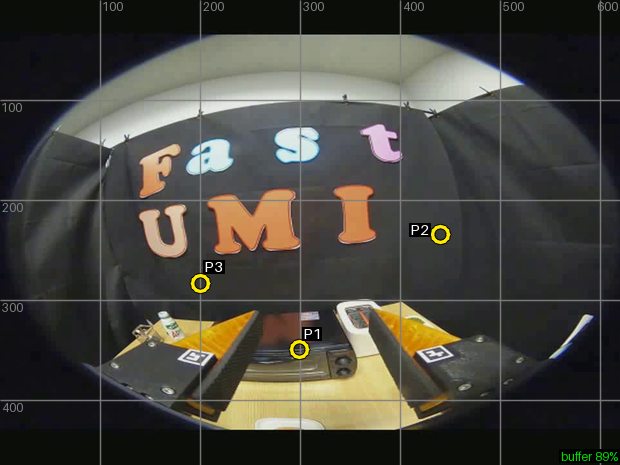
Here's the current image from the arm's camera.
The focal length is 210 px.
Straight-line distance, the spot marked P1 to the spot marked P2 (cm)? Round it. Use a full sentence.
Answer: The straight-line distance between the spot marked P1 and the spot marked P2 is 86cm.
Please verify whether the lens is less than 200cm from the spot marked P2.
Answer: Yes
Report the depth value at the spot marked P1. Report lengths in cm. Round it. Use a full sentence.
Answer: In camera coordinates, the spot marked P1 has a depth of 38cm.
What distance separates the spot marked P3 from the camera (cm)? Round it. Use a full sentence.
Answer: The scene depth at the spot marked P3 is 85cm.
